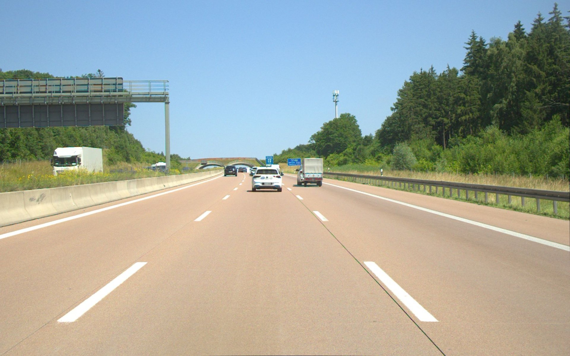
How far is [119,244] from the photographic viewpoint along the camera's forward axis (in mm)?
19288

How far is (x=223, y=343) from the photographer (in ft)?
28.5

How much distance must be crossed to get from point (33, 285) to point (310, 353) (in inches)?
225

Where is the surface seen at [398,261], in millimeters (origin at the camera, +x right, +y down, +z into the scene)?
(1829, 1376, 16138)

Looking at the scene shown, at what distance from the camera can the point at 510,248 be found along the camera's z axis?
735 inches

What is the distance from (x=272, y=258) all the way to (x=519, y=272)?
4.04 meters

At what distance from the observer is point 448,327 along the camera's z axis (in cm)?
969

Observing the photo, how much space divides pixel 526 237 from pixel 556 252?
3.70 meters

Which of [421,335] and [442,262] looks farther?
[442,262]

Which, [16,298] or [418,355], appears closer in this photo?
[418,355]

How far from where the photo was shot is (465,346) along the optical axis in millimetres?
8563

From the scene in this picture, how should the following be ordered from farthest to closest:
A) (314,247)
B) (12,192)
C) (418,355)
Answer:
(12,192) → (314,247) → (418,355)

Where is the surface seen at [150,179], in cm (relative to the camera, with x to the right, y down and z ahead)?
(-717, 30, 5521)

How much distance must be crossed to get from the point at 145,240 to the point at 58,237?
2068 mm

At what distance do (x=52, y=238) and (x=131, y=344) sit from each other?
1245cm

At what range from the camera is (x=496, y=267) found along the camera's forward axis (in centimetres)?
1521

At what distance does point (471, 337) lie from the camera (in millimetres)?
9000

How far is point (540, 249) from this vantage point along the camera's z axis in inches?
730

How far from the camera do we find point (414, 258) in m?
16.6

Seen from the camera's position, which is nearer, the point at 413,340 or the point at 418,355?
the point at 418,355

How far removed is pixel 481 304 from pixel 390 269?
3725 mm

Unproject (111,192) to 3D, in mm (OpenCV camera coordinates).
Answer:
(-6986, 732, 41383)

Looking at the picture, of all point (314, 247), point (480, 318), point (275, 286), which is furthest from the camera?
point (314, 247)
